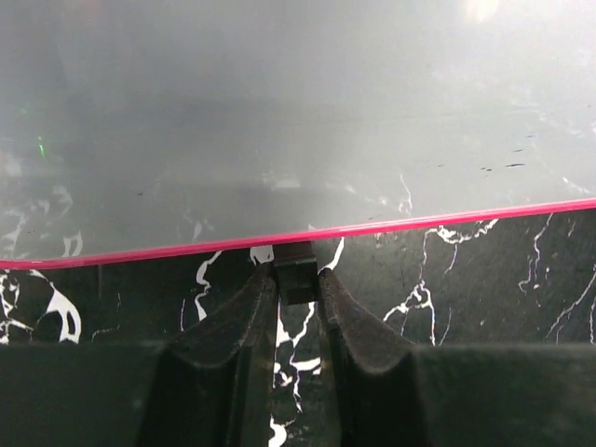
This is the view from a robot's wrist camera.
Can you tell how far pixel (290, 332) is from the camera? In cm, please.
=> ~17.7cm
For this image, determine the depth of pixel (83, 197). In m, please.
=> ~0.151m
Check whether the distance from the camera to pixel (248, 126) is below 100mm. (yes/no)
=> no
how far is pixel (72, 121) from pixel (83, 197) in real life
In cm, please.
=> ~2.8cm
